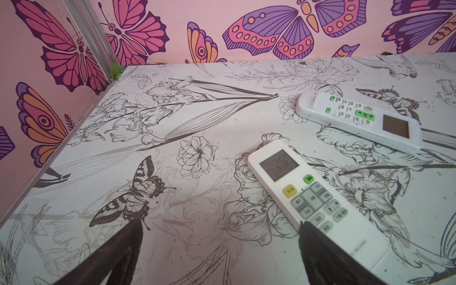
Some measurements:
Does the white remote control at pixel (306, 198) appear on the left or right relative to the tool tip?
right

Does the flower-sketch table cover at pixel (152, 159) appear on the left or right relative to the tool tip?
left

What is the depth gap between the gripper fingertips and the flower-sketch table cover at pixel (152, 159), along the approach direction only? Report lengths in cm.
12.2 cm

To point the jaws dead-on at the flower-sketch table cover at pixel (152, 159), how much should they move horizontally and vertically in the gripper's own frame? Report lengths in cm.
8.7 cm left, then 3.3 cm down

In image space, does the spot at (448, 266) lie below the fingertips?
yes

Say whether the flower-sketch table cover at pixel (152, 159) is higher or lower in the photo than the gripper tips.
higher

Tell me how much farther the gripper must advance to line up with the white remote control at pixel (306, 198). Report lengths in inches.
2.1 in

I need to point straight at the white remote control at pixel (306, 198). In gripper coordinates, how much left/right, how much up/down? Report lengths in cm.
8.8 cm right, then 3.2 cm down

